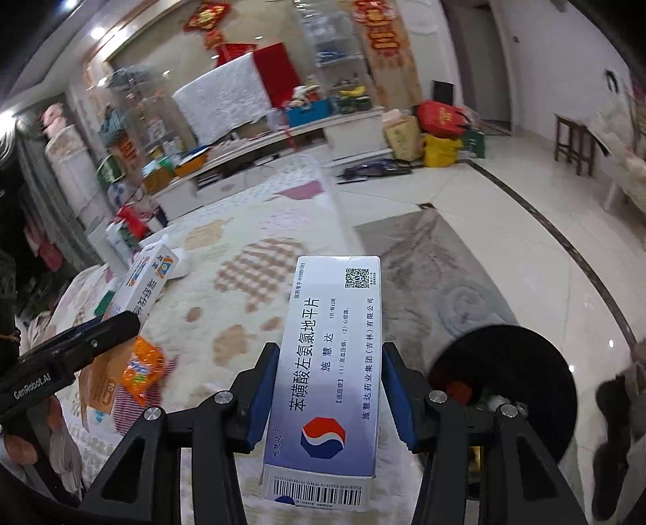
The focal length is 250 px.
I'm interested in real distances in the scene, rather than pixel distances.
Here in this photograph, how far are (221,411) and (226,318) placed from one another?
0.206 m

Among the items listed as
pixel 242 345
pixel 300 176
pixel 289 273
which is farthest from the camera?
pixel 300 176

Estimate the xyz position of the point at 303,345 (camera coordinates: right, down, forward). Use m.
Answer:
(-0.010, 0.026, 0.109)

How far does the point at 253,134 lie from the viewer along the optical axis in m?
1.653

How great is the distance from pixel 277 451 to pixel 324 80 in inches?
75.75

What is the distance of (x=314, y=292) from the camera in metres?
0.123

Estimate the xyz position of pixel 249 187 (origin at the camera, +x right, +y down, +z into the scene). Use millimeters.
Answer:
(-569, -749, 1704)

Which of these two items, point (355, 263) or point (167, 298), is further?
point (167, 298)

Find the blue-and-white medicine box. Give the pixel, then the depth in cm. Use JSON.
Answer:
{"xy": [329, 364], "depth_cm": 10.2}

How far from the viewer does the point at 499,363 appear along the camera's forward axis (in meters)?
0.257

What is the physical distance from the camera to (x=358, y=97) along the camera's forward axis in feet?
4.154

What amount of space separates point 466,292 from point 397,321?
0.275 metres

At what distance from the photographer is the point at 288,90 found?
1.455 meters

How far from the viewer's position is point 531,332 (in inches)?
8.51

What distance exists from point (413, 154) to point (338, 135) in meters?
0.562

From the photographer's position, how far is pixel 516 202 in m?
1.036

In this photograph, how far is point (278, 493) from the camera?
0.073 metres

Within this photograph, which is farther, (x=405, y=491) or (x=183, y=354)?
(x=183, y=354)
